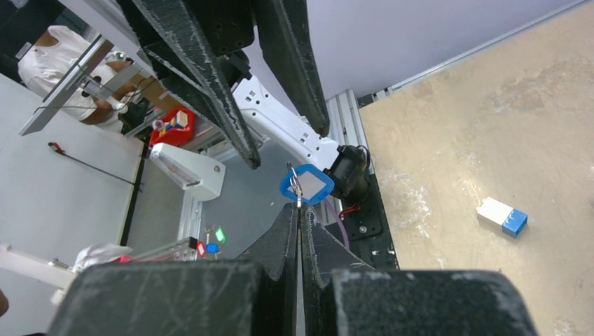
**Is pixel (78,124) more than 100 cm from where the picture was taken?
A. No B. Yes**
B. Yes

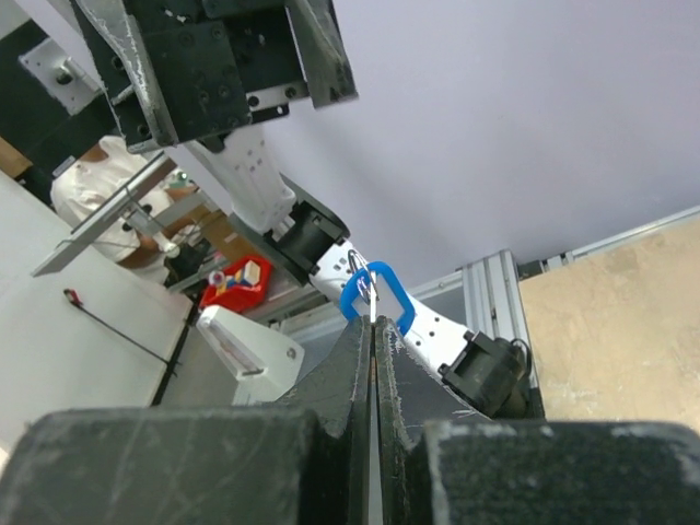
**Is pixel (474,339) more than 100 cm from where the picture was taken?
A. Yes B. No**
B. No

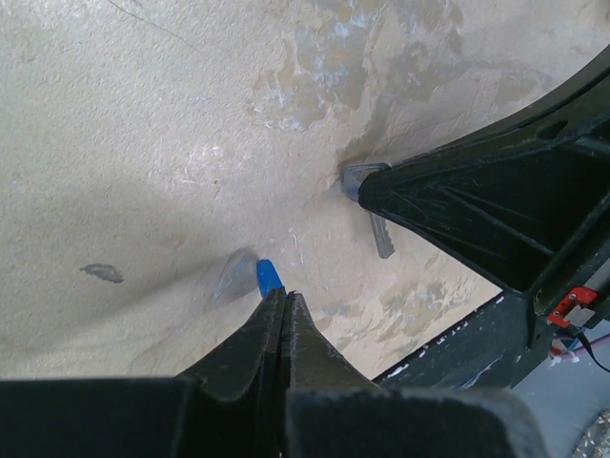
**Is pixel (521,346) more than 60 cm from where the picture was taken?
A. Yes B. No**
B. No

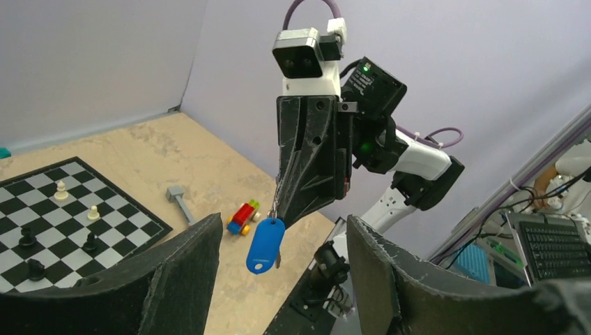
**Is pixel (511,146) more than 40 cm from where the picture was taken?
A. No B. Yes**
B. Yes

